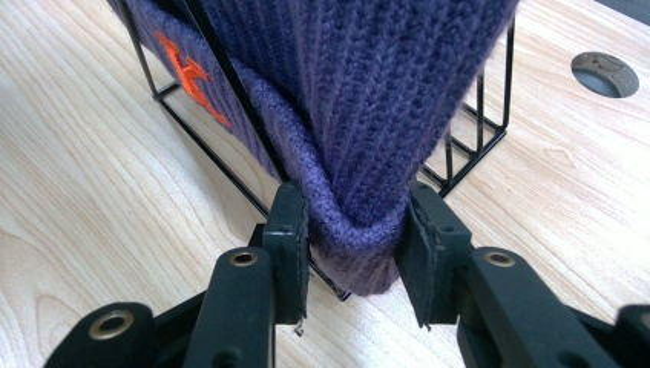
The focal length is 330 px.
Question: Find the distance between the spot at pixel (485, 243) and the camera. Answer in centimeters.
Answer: 19.2

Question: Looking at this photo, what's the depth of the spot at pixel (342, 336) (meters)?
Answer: 0.169

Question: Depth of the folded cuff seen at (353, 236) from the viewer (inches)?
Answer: 3.4

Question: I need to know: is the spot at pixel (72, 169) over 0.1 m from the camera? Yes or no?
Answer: yes

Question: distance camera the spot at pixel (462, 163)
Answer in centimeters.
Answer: 21.7

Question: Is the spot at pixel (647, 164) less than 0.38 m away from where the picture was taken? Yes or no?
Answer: yes

